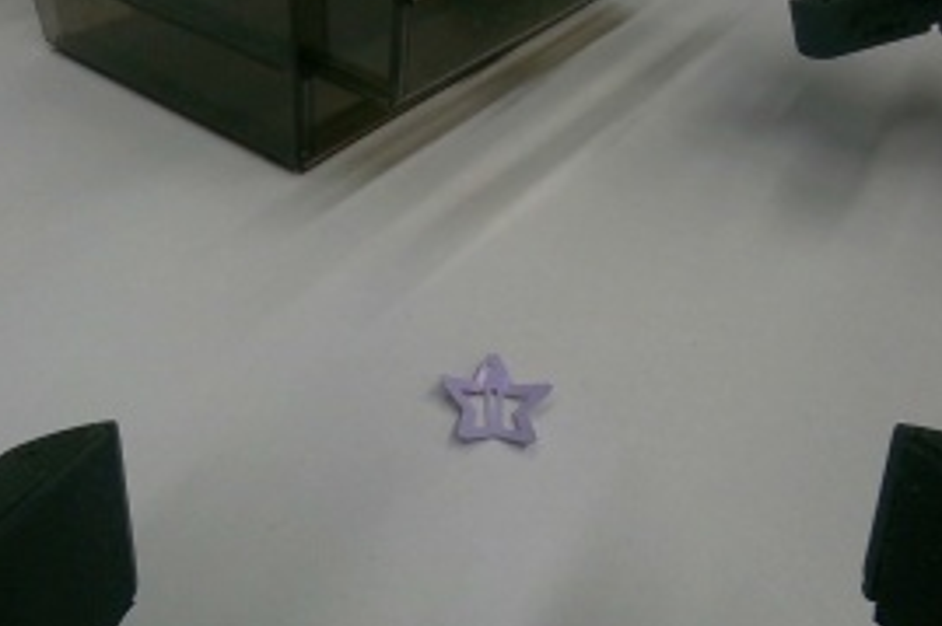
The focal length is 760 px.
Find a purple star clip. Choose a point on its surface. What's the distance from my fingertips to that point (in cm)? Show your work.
Where the fingertips would meet: pixel (495, 449), depth ≈ 11.4 cm
Purple star clip: pixel (495, 403), depth ≈ 19.8 cm
Forward = object depth − fingertip depth = 19.8 − 11.4 = 8.4 cm
Right of the fingertips ≈ 0.7 cm
Down from the fingertips ≈ -0.6 cm
Distance = √(forward² + right² + down²) = √(8.4² + 0.7² + (-0.6)²) = 8.5 cm
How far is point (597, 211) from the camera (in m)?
0.260
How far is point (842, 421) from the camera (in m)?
0.207
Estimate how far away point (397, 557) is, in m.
0.167
